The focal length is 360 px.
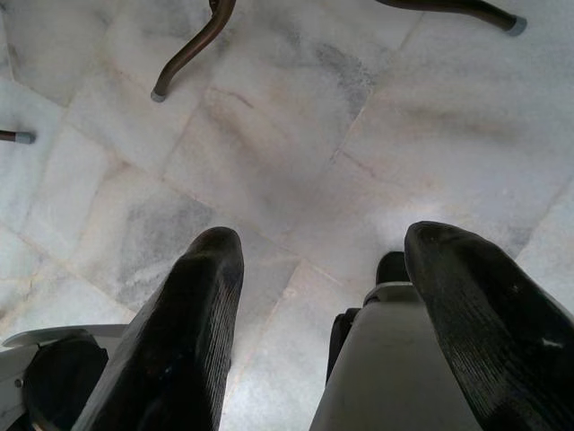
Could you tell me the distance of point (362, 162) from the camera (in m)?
0.611

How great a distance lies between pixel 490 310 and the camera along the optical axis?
6.2 cm

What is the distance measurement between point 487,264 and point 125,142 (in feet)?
2.536

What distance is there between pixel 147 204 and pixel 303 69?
395 mm

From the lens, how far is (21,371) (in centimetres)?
30.2

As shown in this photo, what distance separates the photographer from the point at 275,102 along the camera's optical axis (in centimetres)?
65.2

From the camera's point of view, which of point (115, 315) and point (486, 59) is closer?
point (486, 59)

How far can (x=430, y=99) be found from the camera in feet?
1.939

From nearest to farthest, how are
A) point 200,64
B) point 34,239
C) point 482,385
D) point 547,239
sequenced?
1. point 482,385
2. point 547,239
3. point 200,64
4. point 34,239

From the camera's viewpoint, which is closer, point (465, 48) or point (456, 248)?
point (456, 248)

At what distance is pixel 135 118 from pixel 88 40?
9.55 inches

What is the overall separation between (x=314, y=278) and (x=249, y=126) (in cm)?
30.1

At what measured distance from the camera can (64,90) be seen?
2.602ft

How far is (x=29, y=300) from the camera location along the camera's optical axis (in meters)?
0.766

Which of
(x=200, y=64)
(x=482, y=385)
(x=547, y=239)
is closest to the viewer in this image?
(x=482, y=385)

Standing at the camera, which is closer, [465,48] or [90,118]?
[465,48]

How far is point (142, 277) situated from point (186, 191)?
19.1 cm

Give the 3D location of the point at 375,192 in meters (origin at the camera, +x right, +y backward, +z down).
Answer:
(0.150, -0.604, -0.033)

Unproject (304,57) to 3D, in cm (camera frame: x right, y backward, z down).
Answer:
(3.3, -64.3, -27.9)

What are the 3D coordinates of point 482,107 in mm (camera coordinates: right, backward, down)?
(316, -574, -169)

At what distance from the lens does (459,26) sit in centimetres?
58.5

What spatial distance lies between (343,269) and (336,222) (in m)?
0.082

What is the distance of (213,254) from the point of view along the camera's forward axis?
3.02 inches
